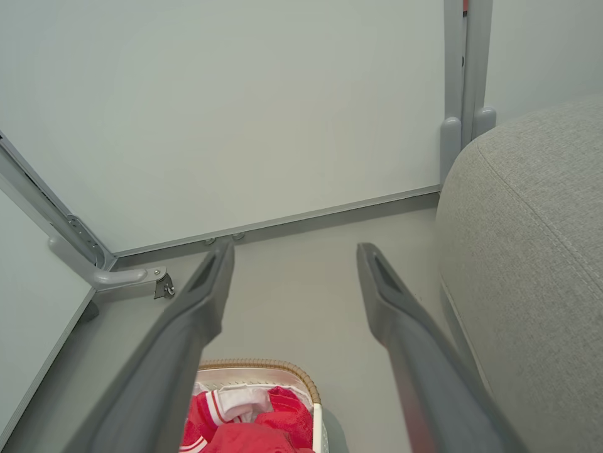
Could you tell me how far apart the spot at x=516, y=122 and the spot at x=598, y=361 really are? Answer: 0.28m
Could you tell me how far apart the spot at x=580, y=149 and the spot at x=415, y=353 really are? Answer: 0.34m
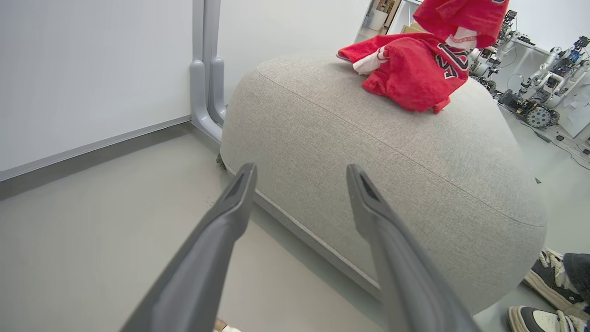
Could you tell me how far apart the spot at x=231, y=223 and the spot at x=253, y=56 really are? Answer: 0.76m
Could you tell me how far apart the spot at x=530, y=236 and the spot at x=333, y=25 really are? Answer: 1.04m
